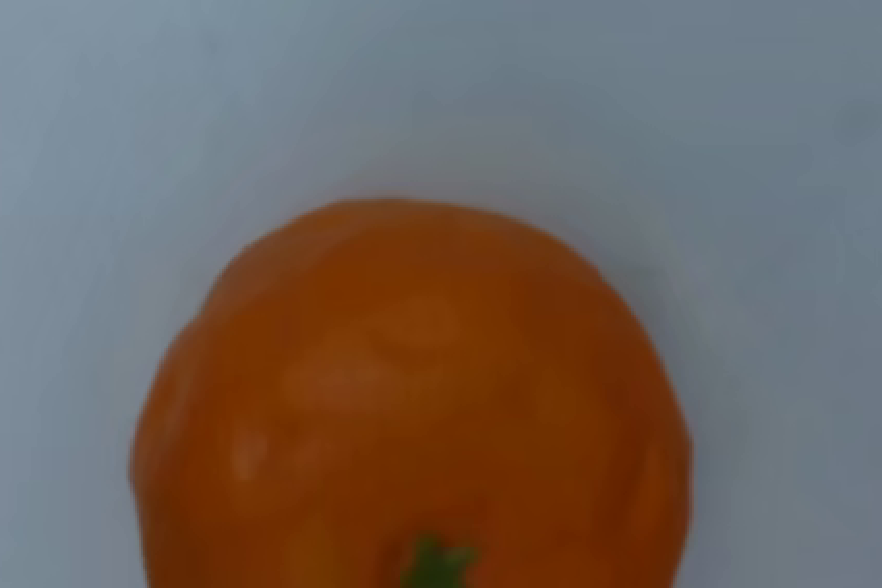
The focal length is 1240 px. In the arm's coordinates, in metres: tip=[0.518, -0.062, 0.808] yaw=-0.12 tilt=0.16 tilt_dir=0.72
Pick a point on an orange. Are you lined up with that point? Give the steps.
Orange: at (410, 429)
Where the gripper would land: (423, 435)
Gap right in the image ~ -0.001 m
Gap up in the image ~ 0.000 m
Image right, in the arm's axes = (cos(yaw), sin(yaw)) = (cos(-0.12), sin(-0.12)) = (0.993, -0.120)
Image up, in the arm's axes = (-sin(yaw), cos(yaw)) = (0.120, 0.993)
Move = gap right * image right + gap up * image up = -0.001 * (0.993, -0.120) + 0.000 * (0.120, 0.993) = (-0.001, 0.000) m
New position = tip + move = (0.518, -0.062) + (-0.001, 0.000) = (0.517, -0.062) m
Length of the move = sqrt((-0.001)**2 + 0.000**2) = 0.001 m
Lined up (within 0.02 m)? 0.001 < 0.02, so yes
